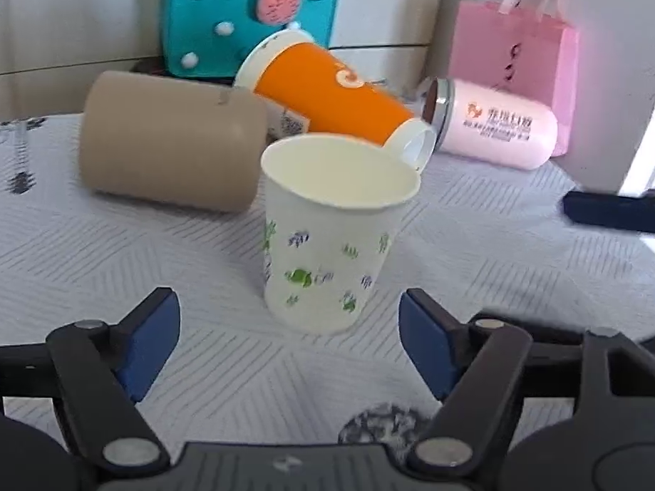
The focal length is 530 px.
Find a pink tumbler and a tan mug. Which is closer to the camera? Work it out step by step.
Pink tumbler: at (500, 127), depth ≈ 41.3 cm
Tan mug: at (172, 141), depth ≈ 29.4 cm
Comparison: 29.4 < 41.3
Closer: tan mug
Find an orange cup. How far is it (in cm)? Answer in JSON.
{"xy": [314, 92], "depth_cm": 36.9}
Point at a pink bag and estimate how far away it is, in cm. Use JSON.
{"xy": [509, 48], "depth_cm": 99.8}
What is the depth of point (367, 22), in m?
1.222
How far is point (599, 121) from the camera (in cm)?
88.1
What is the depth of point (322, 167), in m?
0.252
